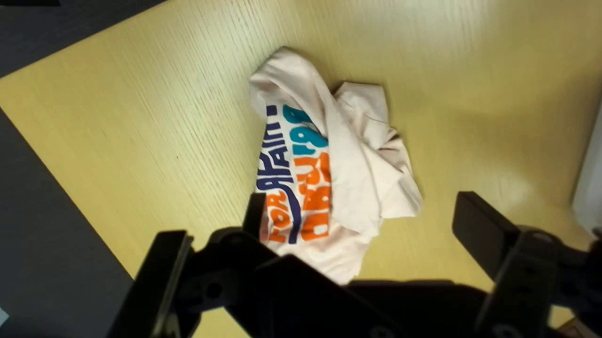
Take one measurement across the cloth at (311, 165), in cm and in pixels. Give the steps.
Real size ≈ 18.1 cm
Endpoints: (258, 169), (408, 160)
Size in the image = sqrt((408 - 258)^2 + (169 - 160)^2) = 150 px
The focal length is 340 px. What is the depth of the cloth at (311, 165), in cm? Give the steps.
Distance = focal length * real size / size in the image = 340 * 18.1 / 150 = 41.0 cm
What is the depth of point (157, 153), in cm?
44.9
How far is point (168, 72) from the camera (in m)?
0.403
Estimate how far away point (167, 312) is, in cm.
8.4
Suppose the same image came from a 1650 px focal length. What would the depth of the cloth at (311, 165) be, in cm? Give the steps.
Distance = focal length * real size / size in the image = 1650 * 18.1 / 150 = 199.1 cm
